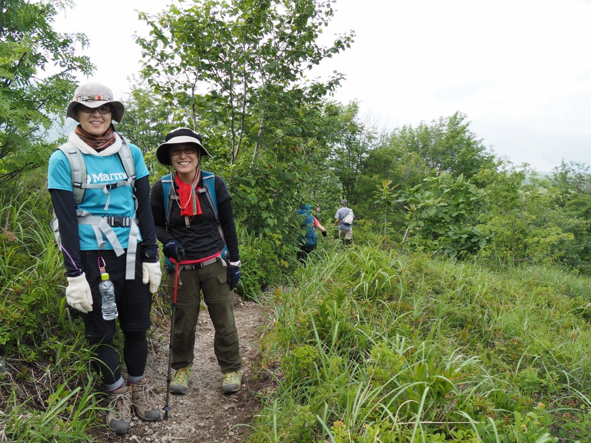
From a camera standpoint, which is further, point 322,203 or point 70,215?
point 322,203

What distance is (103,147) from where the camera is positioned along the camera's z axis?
88.4 inches

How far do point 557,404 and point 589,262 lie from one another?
1880cm

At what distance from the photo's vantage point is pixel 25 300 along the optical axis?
2.40 meters

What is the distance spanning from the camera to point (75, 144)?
84.7 inches

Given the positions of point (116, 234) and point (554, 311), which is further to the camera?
point (554, 311)

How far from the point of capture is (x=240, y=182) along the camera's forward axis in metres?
5.18

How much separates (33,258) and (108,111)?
151 centimetres

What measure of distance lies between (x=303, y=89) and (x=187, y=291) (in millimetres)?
4017

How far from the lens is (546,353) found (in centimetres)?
347

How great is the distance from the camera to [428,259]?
5.22 m

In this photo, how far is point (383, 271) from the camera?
160 inches

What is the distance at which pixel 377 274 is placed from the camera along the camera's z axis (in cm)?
405

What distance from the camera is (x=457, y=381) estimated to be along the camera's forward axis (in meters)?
2.36

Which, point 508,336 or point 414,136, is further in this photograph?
point 414,136

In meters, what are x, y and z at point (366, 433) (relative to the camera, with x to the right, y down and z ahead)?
(0.37, 1.11, 1.86)

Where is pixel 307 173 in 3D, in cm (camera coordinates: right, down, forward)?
(20, -80, 587)

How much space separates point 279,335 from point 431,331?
1373mm

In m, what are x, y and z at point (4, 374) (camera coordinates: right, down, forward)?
(-1.78, 0.93, 2.17)

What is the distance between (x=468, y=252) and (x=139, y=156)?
22.0 ft

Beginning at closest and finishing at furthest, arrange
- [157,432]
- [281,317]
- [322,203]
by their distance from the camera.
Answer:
[157,432] → [281,317] → [322,203]

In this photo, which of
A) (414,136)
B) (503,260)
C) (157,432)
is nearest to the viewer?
(157,432)

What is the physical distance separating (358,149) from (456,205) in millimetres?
16534
